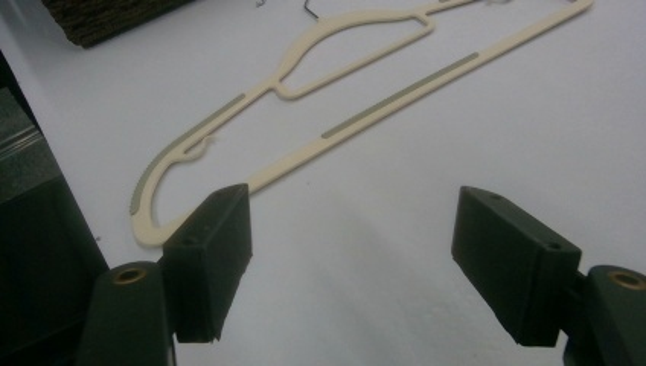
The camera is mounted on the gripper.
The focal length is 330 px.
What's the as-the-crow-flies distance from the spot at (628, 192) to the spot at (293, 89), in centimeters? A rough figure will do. 23
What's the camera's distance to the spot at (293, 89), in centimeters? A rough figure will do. 26
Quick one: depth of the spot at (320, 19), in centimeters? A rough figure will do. 31
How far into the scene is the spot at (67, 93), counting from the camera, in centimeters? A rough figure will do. 28
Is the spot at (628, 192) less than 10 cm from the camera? No
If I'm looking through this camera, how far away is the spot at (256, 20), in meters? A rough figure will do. 0.32
